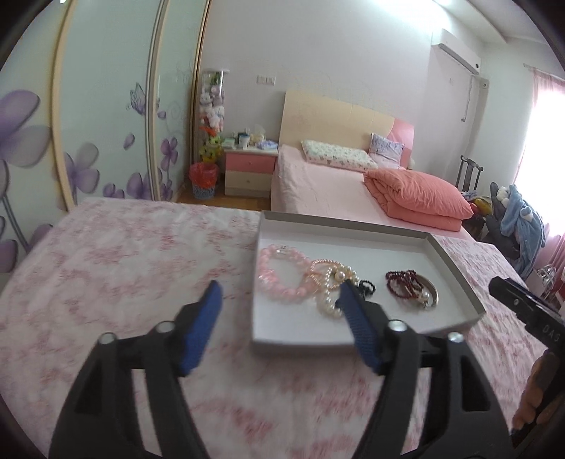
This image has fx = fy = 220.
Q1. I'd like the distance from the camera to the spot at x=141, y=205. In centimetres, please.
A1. 35.6 cm

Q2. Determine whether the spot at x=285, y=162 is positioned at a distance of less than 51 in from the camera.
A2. no

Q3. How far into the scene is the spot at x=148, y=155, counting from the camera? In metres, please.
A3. 1.208 m

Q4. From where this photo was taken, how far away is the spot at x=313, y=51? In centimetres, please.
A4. 157.0 cm

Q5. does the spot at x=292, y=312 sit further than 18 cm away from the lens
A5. yes

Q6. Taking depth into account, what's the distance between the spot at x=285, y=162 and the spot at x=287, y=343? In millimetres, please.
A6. 1626 mm

